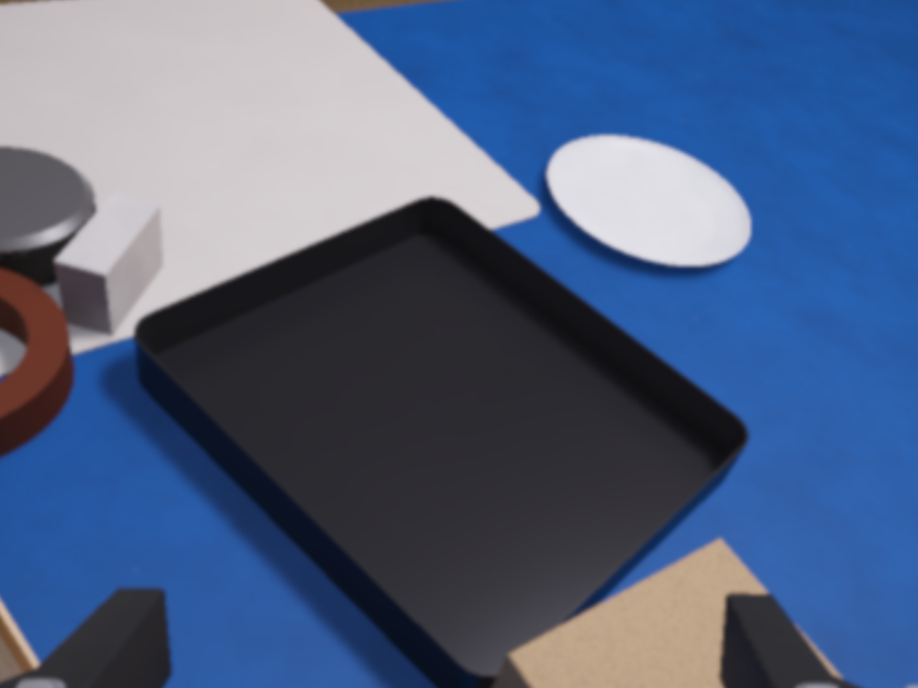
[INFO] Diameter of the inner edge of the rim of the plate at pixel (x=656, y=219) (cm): 14.4 cm
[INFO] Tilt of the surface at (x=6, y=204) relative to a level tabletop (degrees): 0°
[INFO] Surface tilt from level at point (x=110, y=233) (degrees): 0°
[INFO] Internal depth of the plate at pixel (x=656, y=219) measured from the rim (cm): 0.9 cm
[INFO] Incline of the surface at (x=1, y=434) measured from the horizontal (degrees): 90°
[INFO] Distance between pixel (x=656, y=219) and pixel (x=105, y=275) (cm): 36.4 cm
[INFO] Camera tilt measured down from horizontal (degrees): 43°
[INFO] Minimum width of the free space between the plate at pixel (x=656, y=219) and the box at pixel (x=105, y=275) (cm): 25.1 cm
